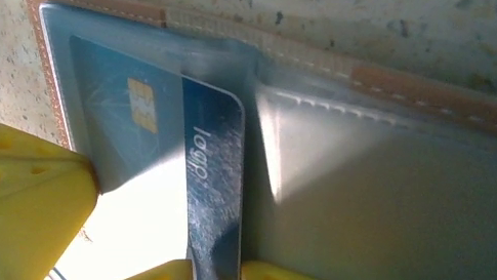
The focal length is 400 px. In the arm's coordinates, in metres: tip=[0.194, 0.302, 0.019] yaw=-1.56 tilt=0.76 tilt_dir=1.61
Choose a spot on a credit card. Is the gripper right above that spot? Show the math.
Credit card: pixel (213, 179)
Going straight down, the gripper lands at: (215, 279)
Error right in the picture ≈ 0.000 m
Error up in the picture ≈ 0.029 m
Picture right, in the arm's axes = (cos(yaw), sin(yaw)) = (cos(-1.56), sin(-1.56)) = (0.011, -1.000)
Picture up, in the arm's axes = (-sin(yaw), cos(yaw)) = (1.000, 0.011)
Move = error right * picture right + error up * picture up = 0.000 * (0.011, -1.000) + 0.029 * (1.000, 0.011) = (0.029, 0.000) m
New position = tip + move = (0.194, 0.302) + (0.029, 0.000) = (0.223, 0.302) m
Length of the move = sqrt(0.029^2 + 0.000^2) = 0.029 m
Lined up (within 0.02 m)? 0.029 >= 0.02, so no
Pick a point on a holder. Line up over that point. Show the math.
Holder: pixel (413, 90)
Going straight down, the gripper lands at: (215, 279)
Error right in the picture ≈ 0.031 m
Error up in the picture ≈ 0.053 m
Picture right, in the arm's axes = (cos(yaw), sin(yaw)) = (cos(-1.56), sin(-1.56)) = (0.011, -1.000)
Picture up, in the arm's axes = (-sin(yaw), cos(yaw)) = (1.000, 0.011)
Move = error right * picture right + error up * picture up = 0.031 * (0.011, -1.000) + 0.053 * (1.000, 0.011) = (0.053, -0.030) m
New position = tip + move = (0.194, 0.302) + (0.053, -0.030) = (0.247, 0.272) m
Length of the move = sqrt(0.053^2 + (-0.030)^2) = 0.061 m
Lined up before the move (within 0.02 m)? 0.061 >= 0.02, so no
